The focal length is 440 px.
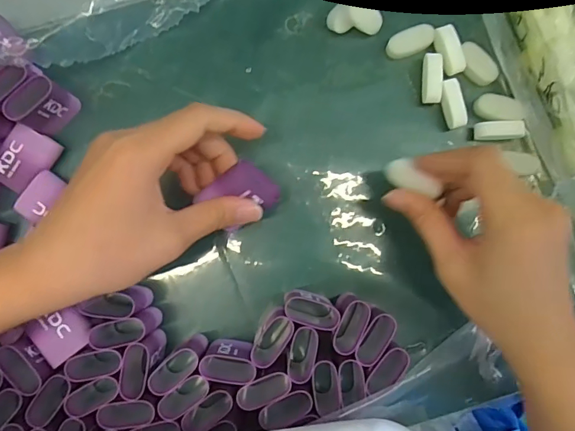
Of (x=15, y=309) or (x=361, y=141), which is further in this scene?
(x=361, y=141)

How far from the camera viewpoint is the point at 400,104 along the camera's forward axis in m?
0.32

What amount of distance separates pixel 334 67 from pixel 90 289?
0.22 meters

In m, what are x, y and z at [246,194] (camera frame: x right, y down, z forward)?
(-0.024, -0.012, 0.255)

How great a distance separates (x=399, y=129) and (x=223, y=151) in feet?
0.45

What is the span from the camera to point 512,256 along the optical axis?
215 mm

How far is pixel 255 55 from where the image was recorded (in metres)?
0.32

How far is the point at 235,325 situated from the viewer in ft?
1.04

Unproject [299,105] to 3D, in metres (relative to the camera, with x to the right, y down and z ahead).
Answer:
(0.008, -0.079, 0.315)

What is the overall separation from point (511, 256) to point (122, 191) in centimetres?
19.0

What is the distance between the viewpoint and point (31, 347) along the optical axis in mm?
275

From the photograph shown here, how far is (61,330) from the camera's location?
274 mm

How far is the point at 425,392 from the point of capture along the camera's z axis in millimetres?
297

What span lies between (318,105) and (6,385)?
10.61 inches

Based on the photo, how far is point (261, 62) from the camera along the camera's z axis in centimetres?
31.7

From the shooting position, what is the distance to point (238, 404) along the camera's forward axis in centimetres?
26.6

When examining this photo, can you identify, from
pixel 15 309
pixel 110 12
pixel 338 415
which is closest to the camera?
pixel 15 309

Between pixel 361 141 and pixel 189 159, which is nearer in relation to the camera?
pixel 189 159

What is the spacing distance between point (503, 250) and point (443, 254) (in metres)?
0.03

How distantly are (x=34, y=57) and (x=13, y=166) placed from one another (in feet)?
0.24

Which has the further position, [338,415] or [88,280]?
[338,415]

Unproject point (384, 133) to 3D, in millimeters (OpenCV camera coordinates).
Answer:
(71, -60, 321)

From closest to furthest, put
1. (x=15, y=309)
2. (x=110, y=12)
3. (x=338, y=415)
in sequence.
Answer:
(x=15, y=309)
(x=338, y=415)
(x=110, y=12)
